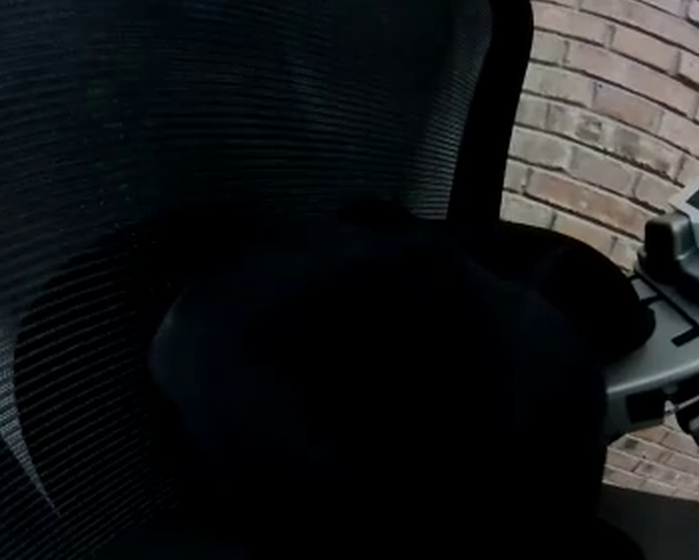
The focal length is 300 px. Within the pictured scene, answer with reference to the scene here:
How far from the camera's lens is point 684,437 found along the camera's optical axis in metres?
0.362

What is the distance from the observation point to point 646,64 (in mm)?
282

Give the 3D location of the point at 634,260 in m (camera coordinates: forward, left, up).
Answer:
(0.379, -0.494, 0.047)

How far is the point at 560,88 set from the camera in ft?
1.246

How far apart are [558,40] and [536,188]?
0.268 metres

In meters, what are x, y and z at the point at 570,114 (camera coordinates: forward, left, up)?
(0.383, -0.349, 0.293)

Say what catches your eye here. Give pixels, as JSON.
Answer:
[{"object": "black bag", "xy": [393, 449]}]

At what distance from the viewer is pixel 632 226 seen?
0.369m

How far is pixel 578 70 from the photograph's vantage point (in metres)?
0.353

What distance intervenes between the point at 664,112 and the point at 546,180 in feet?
0.799

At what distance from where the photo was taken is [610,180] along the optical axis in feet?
1.225

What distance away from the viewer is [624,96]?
1.053ft

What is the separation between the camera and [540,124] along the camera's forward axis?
1.366 feet
